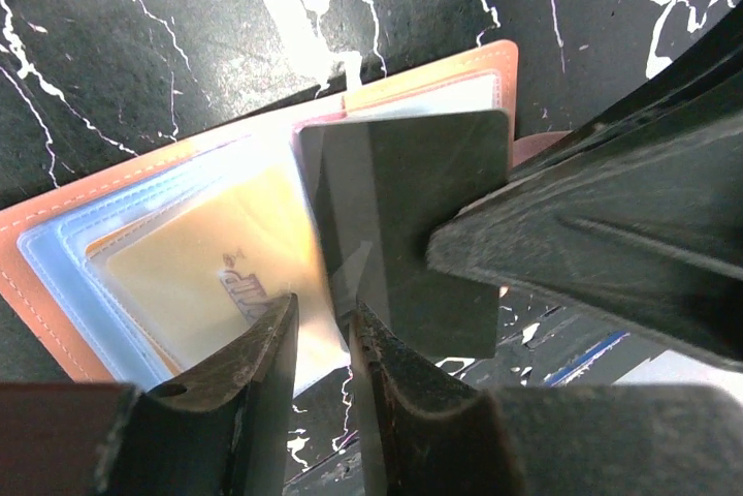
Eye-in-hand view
### Estimate how far the yellow-orange credit card @ <198, 259> sits to the left or right of the gripper tips. Report lengths in mm. Positive means left.
+34

